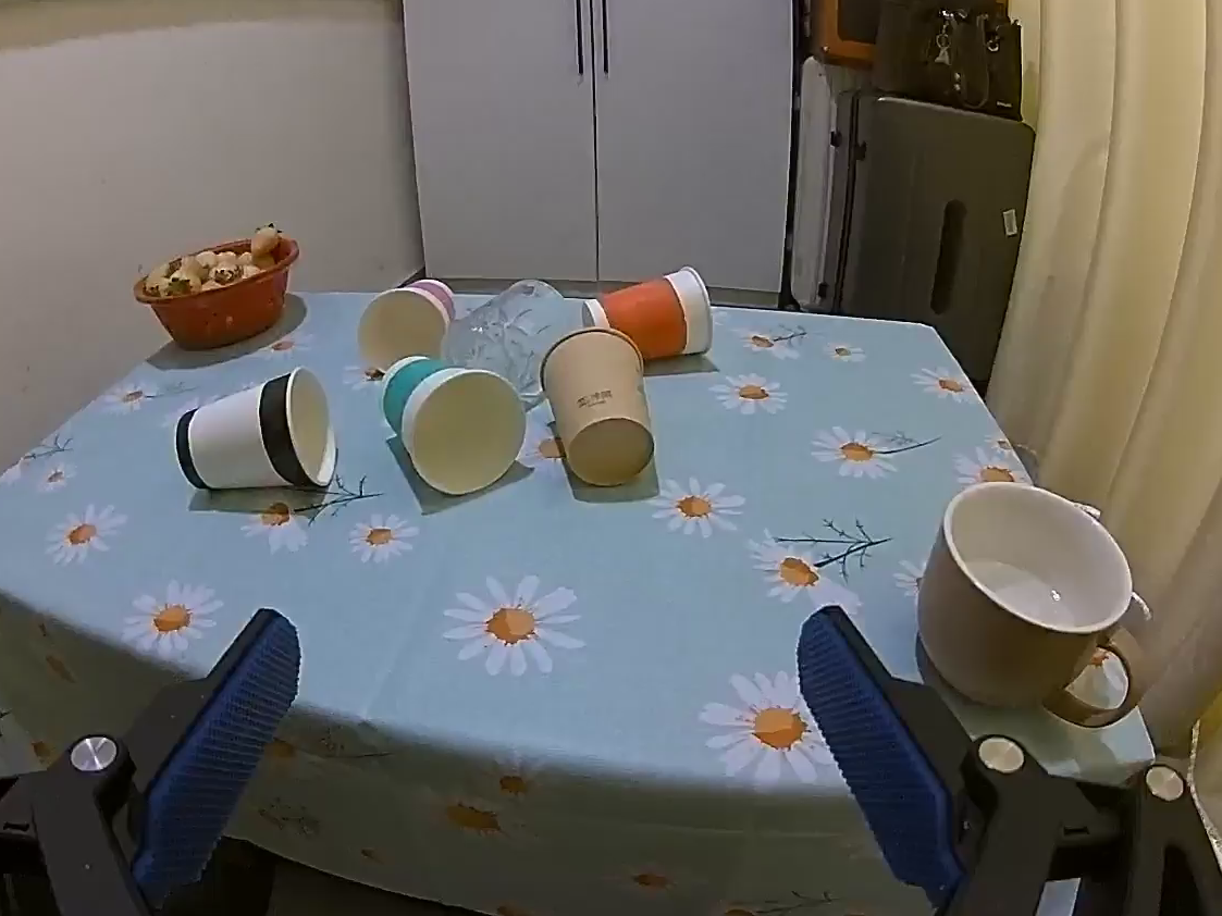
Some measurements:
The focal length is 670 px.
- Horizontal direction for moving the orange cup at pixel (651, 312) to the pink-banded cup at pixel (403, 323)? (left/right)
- Left
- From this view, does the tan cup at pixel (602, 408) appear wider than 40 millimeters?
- Yep
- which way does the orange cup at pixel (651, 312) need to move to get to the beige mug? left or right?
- Right
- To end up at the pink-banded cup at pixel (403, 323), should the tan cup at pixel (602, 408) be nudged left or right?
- Left
